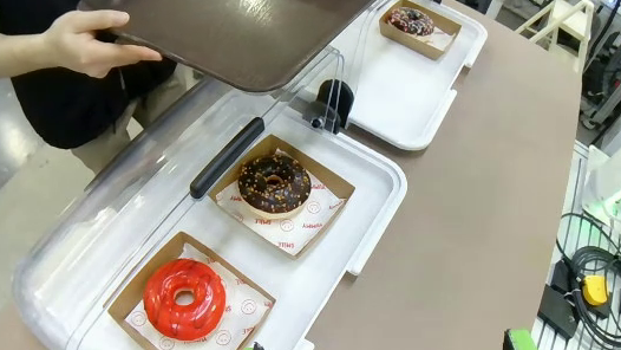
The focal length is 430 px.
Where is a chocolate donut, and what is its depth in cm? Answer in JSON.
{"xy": [273, 182], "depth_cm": 52.8}
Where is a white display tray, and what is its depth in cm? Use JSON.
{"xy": [401, 88], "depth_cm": 70.7}
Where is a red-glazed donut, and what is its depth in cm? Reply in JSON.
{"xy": [181, 322], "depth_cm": 41.8}
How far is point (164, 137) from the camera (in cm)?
38.7
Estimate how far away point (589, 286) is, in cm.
72.5
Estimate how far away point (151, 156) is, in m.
0.37
